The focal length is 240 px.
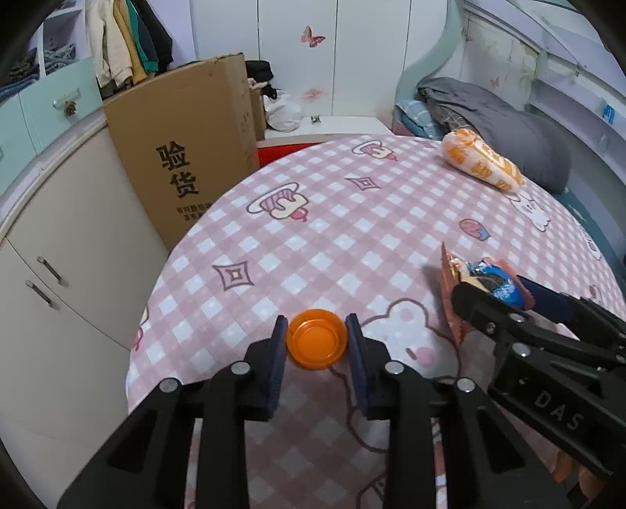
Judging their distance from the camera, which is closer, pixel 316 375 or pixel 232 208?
pixel 316 375

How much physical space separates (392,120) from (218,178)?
1129mm

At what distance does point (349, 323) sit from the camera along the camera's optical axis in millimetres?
112

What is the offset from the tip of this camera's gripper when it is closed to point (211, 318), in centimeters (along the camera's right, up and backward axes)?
(-6.2, 0.1, -0.2)

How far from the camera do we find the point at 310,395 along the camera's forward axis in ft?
0.349

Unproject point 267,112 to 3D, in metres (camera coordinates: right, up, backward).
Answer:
(-0.227, 0.709, -0.972)

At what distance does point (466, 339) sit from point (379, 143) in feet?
0.822

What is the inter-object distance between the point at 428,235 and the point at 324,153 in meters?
0.151

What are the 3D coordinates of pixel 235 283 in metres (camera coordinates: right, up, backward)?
(-0.051, -0.014, -0.148)

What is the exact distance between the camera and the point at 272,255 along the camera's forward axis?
162 millimetres

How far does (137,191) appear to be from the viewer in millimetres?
694

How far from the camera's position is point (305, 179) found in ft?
0.718

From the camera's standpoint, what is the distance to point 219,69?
0.445 m

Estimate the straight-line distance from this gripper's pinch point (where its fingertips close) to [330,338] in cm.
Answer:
1.6

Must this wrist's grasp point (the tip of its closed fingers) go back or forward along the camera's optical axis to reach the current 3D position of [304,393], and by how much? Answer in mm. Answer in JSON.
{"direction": "back", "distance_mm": 24}

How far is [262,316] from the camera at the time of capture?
134 millimetres

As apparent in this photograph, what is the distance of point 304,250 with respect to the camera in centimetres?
16.4

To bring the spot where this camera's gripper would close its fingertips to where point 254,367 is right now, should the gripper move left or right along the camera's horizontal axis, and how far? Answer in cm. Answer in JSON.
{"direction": "left", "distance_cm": 2.2}

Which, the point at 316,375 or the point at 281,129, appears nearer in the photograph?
the point at 316,375

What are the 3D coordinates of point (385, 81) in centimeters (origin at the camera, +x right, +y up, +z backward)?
(40.4, 103.2, -105.2)

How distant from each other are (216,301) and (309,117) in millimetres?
1353

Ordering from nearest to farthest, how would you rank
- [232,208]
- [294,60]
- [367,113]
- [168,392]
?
1. [168,392]
2. [232,208]
3. [294,60]
4. [367,113]

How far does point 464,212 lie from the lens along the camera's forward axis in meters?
0.192

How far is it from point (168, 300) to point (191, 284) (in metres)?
0.020

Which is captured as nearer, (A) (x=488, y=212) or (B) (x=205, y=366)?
(B) (x=205, y=366)

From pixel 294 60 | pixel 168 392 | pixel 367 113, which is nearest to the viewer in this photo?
pixel 168 392

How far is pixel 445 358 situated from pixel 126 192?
99.1 cm
